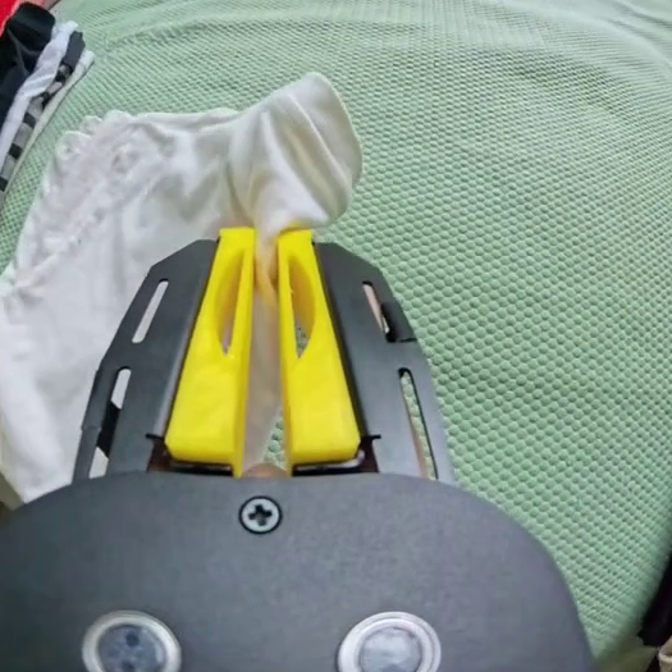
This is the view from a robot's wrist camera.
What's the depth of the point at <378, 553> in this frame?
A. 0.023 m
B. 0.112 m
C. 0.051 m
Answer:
C
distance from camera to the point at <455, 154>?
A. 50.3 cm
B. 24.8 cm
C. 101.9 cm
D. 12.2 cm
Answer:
B
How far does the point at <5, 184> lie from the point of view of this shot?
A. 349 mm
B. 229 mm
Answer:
B
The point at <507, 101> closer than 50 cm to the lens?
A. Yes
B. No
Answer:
A
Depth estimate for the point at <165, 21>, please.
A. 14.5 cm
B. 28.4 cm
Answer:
B
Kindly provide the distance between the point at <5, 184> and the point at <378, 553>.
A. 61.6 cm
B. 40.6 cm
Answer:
B
